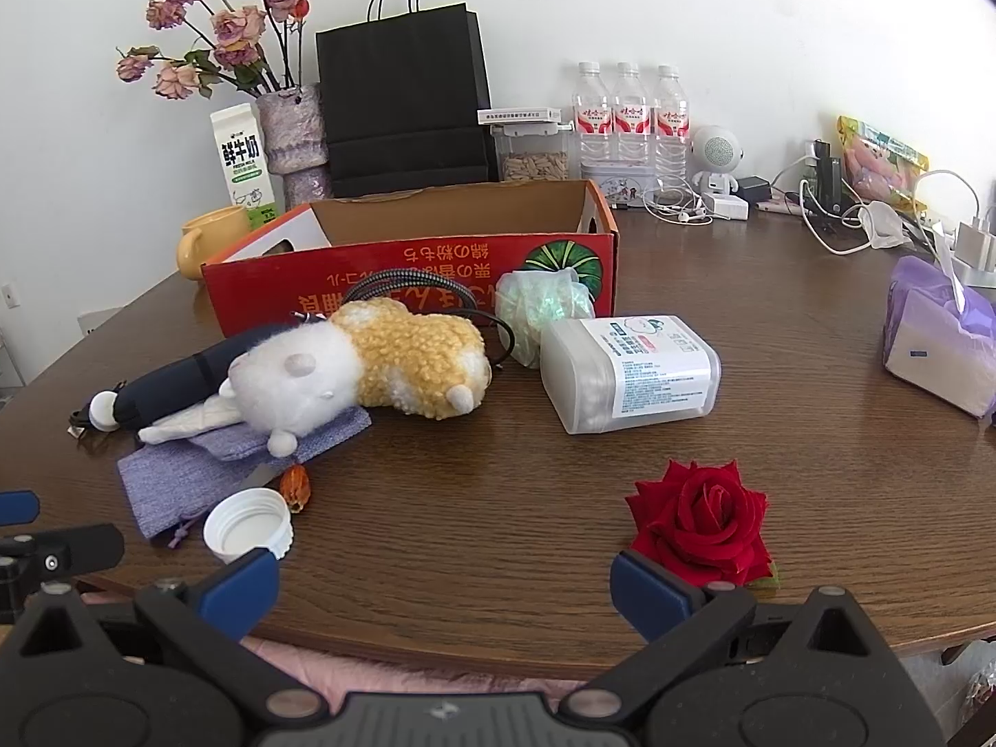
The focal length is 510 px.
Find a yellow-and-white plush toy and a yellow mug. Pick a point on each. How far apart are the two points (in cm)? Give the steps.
Yellow-and-white plush toy: pixel (374, 353), depth: about 25.5 cm
Yellow mug: pixel (213, 232), depth: about 56.9 cm
Gap in the image plane: about 33.7 cm
Depth gap = 56.9 - 25.5 = 31.4 cm
Straight-line distance = sqrt(gap in the image plane^2 + depth gap^2) = sqrt(33.7^2 + 31.4^2) = 46.1 cm
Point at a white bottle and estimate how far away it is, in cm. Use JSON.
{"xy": [592, 98], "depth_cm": 64.4}
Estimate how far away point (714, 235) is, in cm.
52.4
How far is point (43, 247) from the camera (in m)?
1.050
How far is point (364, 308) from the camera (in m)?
0.270
